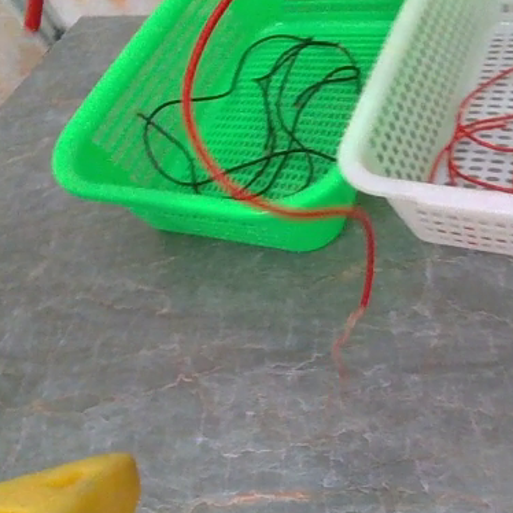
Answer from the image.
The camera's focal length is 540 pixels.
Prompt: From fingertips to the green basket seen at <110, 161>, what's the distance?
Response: 17.6 inches

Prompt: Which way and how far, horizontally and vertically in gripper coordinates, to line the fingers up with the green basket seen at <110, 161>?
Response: 7.8 inches to the left and 1.6 inches down

